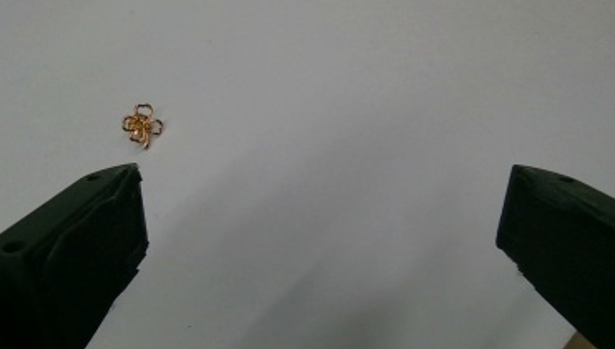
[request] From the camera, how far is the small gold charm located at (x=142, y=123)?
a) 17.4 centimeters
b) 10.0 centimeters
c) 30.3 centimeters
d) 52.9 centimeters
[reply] a)
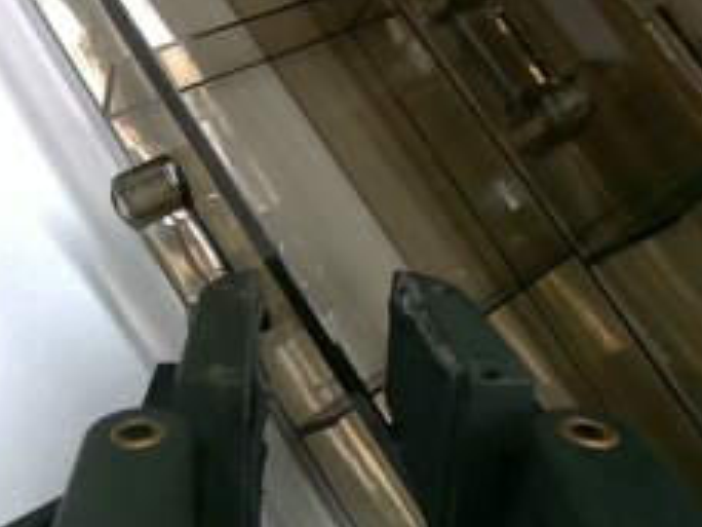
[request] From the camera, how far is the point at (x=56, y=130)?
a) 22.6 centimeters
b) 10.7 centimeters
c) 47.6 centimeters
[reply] b)
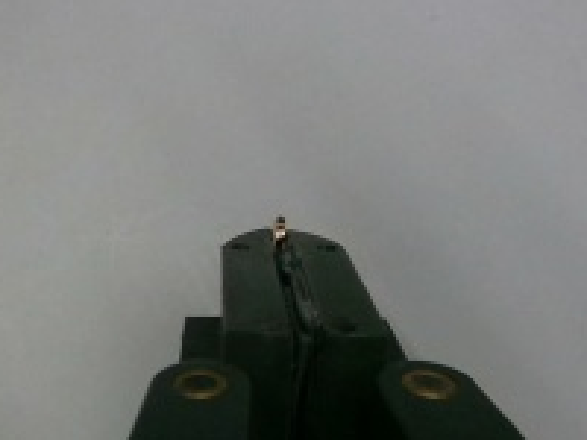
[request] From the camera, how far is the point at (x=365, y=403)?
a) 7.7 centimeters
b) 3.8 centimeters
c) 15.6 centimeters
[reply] a)
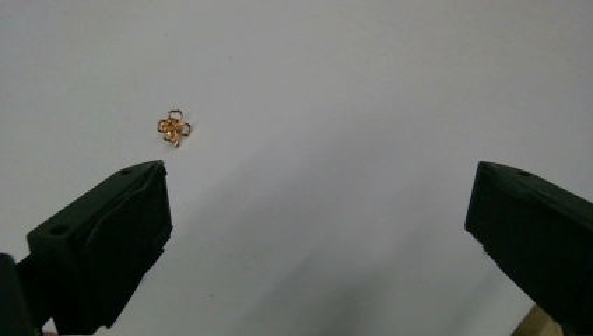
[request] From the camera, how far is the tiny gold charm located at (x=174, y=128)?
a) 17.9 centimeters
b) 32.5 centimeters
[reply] a)
